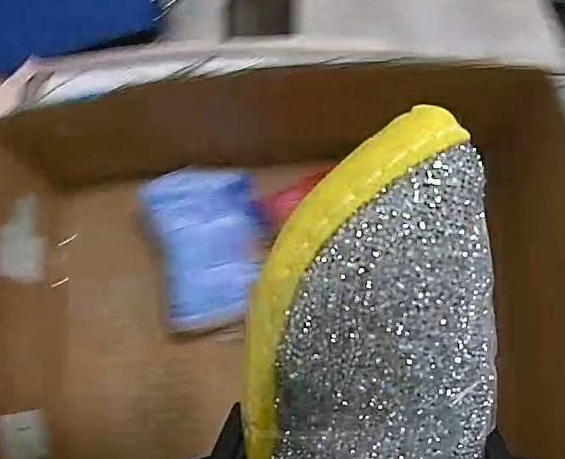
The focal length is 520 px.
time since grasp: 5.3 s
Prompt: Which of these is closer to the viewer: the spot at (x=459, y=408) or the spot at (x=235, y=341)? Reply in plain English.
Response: Of the spot at (x=235, y=341) and the spot at (x=459, y=408), the one nearer the lens is the spot at (x=459, y=408).

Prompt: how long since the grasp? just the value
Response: 5.3 s

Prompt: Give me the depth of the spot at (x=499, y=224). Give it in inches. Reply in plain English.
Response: Seen from the camera, the spot at (x=499, y=224) lies at a depth of 12.8 inches.

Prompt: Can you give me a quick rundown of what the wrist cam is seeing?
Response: The camera looks down into an open brown box holding a blurry blue packet, with something red partly hidden beside it. A sparkly silver item with yellow edging fills much of the right side, close to the camera. Outside the box there's a blue object at the top left.

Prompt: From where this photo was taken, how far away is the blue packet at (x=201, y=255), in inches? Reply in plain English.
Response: From where the picture was taken, the blue packet at (x=201, y=255) is about 11.8 inches away.

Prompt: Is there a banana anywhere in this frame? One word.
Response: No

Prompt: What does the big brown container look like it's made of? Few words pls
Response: Brown cardboard

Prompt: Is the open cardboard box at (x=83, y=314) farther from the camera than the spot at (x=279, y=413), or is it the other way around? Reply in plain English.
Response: Of the open cardboard box at (x=83, y=314) and the spot at (x=279, y=413), the one farther from the camera is the open cardboard box at (x=83, y=314).

